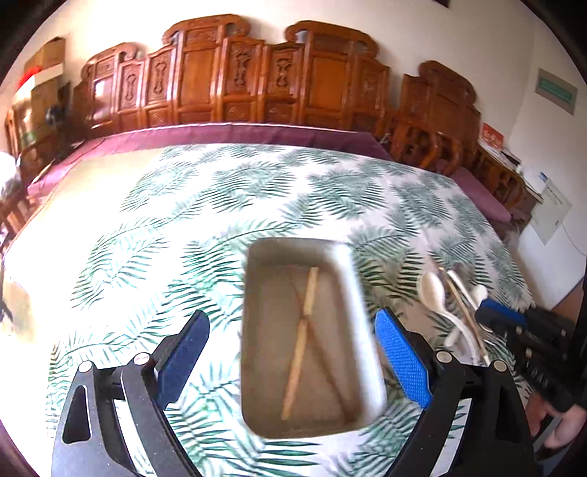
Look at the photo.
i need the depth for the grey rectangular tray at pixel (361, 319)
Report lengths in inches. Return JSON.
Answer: {"answer_in": 8.2}
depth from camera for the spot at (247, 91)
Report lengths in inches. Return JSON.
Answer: {"answer_in": 37.1}
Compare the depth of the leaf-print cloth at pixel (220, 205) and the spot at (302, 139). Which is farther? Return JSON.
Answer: {"answer": "spot at (302, 139)"}
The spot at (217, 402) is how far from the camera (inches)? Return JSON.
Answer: {"answer_in": 6.9}
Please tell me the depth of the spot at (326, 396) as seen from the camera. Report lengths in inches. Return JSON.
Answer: {"answer_in": 7.6}
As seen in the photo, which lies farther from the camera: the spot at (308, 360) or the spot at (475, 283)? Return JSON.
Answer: {"answer": "spot at (475, 283)"}
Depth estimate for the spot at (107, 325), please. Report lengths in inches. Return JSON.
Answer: {"answer_in": 7.8}
